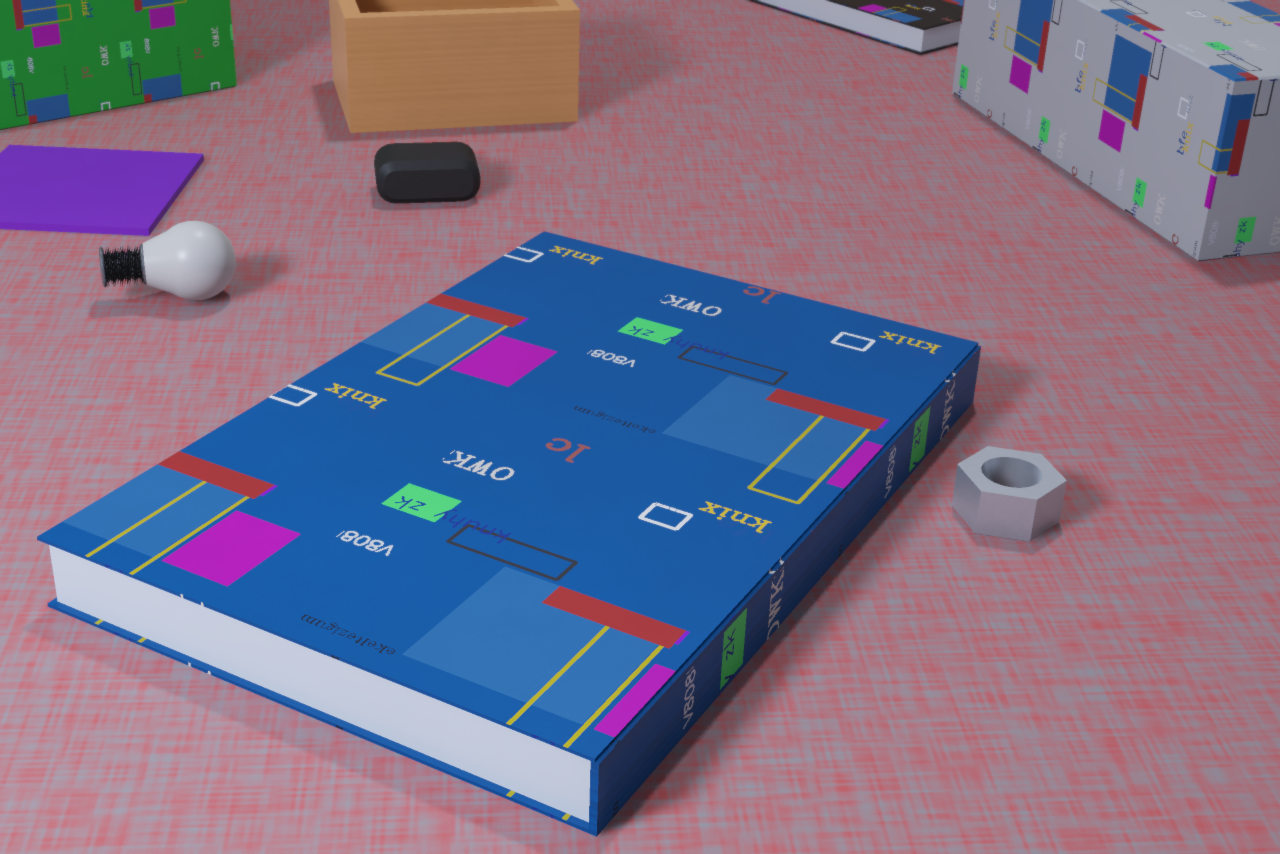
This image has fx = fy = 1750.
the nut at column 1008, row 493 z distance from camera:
46.9 cm
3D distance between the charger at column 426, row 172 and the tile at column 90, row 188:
12.8 cm
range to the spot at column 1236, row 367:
57.1 cm
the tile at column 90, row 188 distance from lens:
66.5 cm
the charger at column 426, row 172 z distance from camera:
66.3 cm
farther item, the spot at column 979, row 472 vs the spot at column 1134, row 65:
The spot at column 1134, row 65
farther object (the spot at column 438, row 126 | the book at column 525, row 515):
The spot at column 438, row 126
